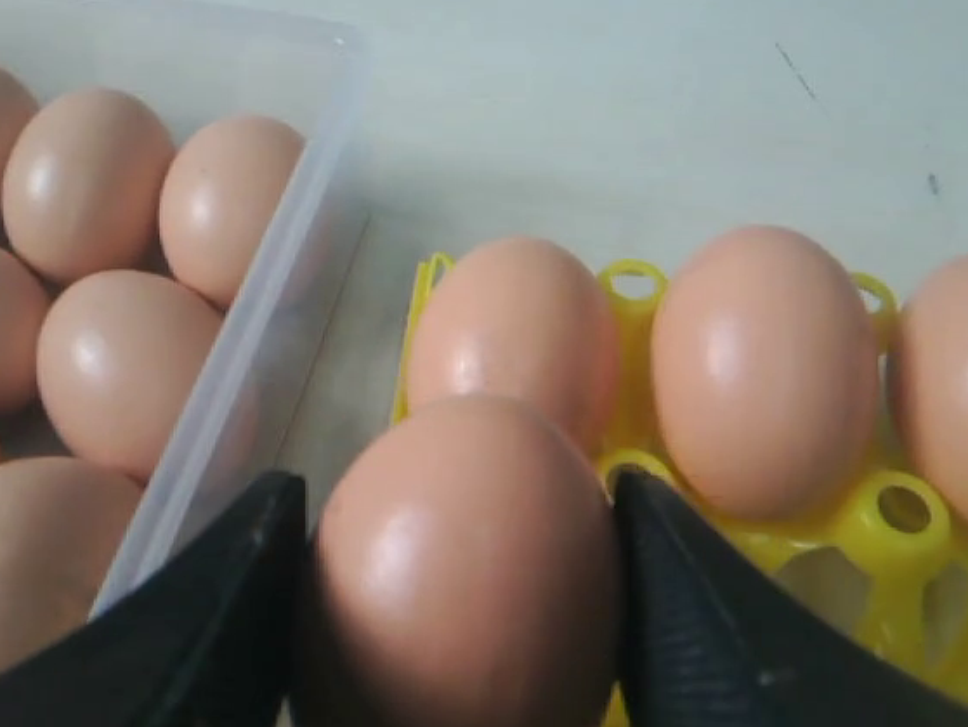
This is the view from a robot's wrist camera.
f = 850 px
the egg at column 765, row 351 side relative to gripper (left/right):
right
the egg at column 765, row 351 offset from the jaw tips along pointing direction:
3 cm
